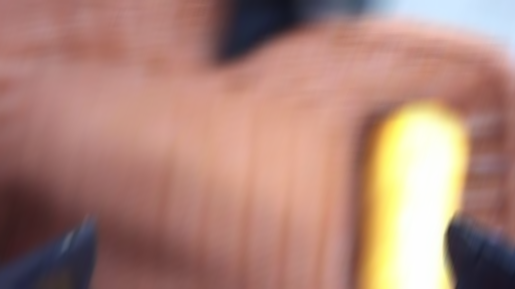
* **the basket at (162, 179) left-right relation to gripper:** left
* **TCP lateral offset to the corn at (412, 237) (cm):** 8 right
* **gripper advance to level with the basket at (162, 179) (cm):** 15
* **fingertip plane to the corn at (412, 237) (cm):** 14
